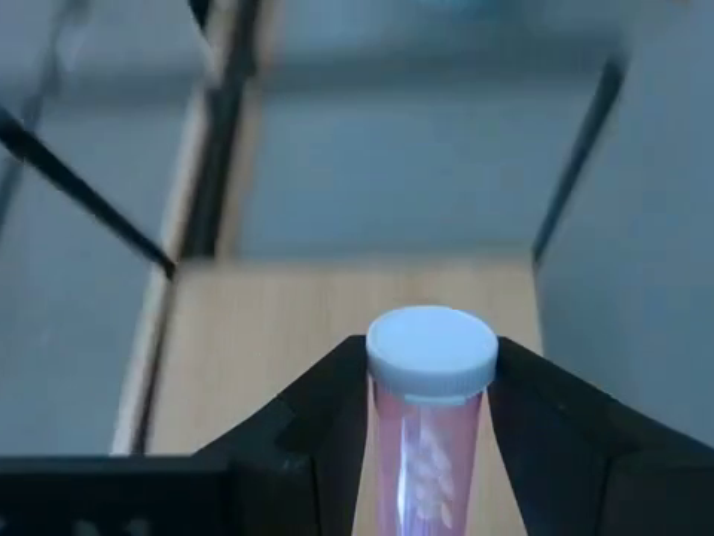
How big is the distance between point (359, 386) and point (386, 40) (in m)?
0.368

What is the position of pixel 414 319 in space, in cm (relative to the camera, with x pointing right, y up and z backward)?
(1.3, -1.1, -10.3)

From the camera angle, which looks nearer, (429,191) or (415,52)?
(429,191)

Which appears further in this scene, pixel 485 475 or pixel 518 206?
pixel 518 206

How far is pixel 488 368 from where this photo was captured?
9.1cm

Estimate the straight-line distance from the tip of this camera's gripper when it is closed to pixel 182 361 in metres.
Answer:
0.186

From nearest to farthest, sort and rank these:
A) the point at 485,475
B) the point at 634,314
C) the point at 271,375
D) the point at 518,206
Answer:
the point at 485,475 < the point at 271,375 < the point at 634,314 < the point at 518,206

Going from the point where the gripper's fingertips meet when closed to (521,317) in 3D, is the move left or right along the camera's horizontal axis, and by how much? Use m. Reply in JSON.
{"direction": "right", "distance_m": 0.067}

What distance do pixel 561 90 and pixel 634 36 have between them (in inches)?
3.10

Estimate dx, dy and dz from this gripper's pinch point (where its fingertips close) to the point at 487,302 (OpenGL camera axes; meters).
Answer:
(0.051, 0.002, -0.137)

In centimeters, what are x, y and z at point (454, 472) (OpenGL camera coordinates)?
(2.0, -4.2, -9.8)

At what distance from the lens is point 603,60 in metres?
0.351

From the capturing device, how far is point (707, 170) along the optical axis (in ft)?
0.993

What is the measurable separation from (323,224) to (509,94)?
169 mm

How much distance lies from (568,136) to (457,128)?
0.078 meters

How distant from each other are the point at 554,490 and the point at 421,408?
27 millimetres

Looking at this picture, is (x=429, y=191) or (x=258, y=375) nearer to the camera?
(x=258, y=375)

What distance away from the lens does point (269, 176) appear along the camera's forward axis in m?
0.353

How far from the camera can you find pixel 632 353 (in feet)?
0.867

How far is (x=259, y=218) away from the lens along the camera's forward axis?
340 millimetres

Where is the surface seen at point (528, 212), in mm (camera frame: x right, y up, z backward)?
(113, 37, -310)

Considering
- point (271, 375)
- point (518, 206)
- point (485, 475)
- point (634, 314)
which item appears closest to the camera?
point (485, 475)

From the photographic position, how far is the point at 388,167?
0.341 meters

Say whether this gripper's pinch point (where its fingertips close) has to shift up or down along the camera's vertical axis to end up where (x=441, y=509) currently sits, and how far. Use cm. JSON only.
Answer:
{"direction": "down", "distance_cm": 3.2}

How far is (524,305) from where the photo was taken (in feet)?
0.792

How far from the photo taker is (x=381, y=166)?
0.343 m

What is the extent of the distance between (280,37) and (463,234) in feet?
0.784
